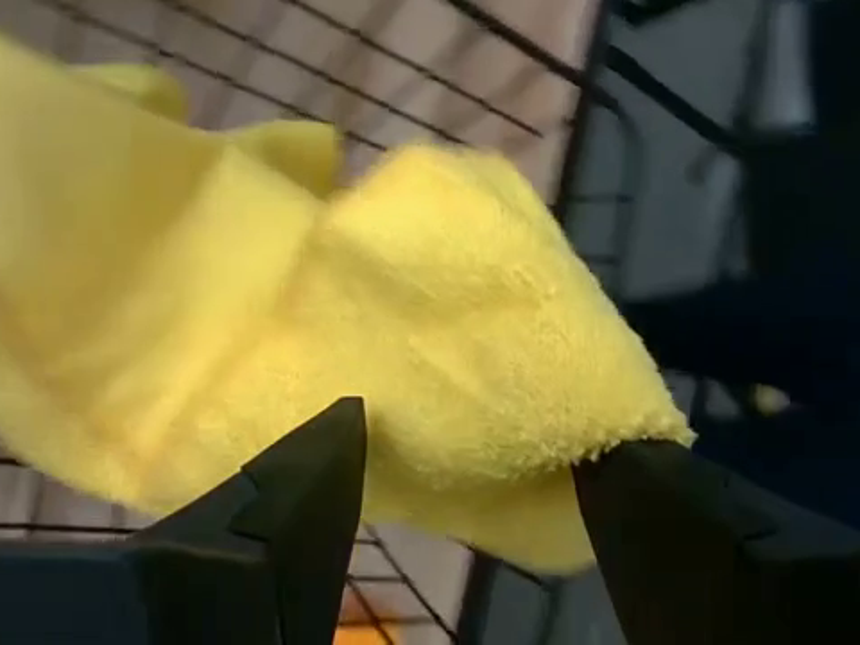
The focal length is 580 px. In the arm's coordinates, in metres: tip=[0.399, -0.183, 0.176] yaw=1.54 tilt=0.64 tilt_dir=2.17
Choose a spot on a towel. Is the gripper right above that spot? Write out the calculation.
Towel: at (461, 375)
Where the gripper would land: (475, 430)
Gap right in the picture ≈ -0.006 m
Gap up in the picture ≈ 0.011 m
Picture right, in the arm's axes = (cos(yaw), sin(yaw)) = (cos(1.54), sin(1.54)) = (0.031, 1.000)
Picture up, in the arm's axes = (-sin(yaw), cos(yaw)) = (-1.000, 0.031)
Move = gap right · picture right + gap up · picture up = -0.006 · (0.031, 1.000) + 0.011 · (-1.000, 0.031) = (-0.011, -0.006) m
Goal = tip + move = (0.399, -0.183) + (-0.011, -0.006) = (0.388, -0.189) m
Length of the move = √((-0.011)² + (-0.006)²) = 0.013 m
Lined up (within 0.02 m)? 0.013 < 0.02, so yes
